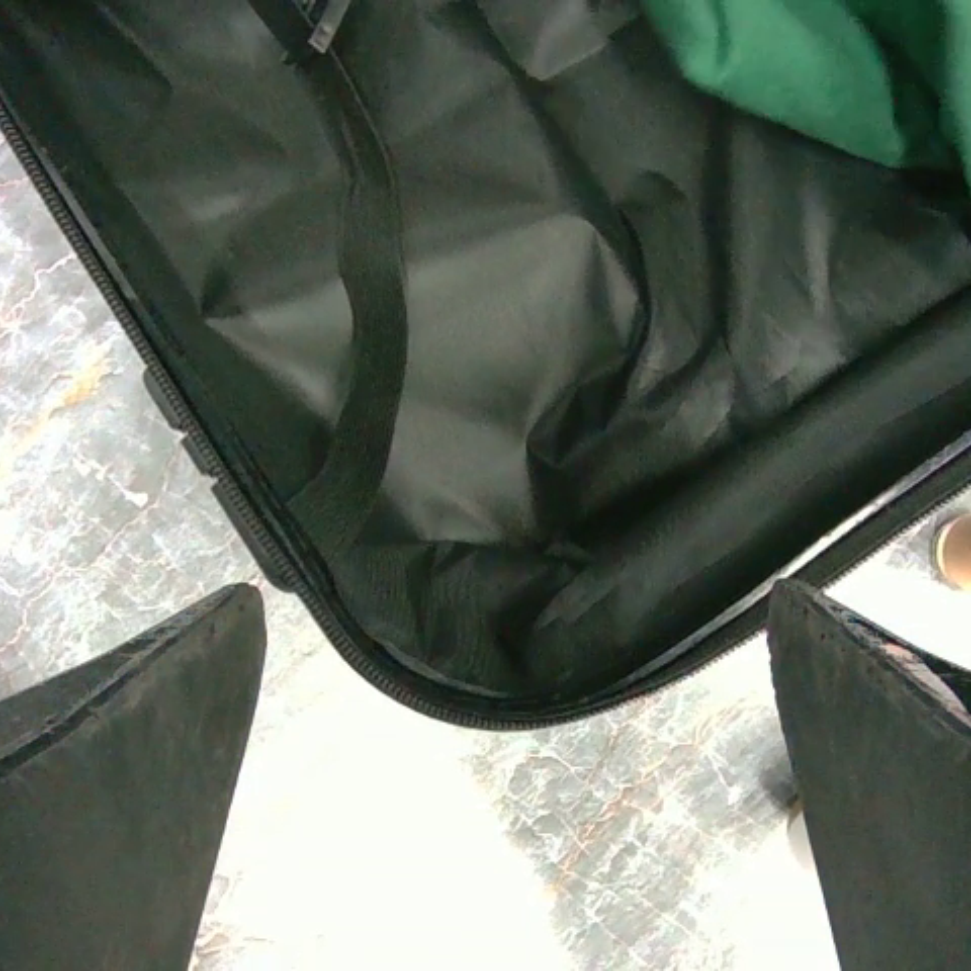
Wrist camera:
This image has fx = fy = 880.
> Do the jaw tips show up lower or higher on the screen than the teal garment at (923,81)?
The jaw tips are lower in the image.
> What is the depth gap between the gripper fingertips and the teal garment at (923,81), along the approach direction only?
19.7 cm or so.
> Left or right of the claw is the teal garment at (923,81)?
Pretty sure it's right.
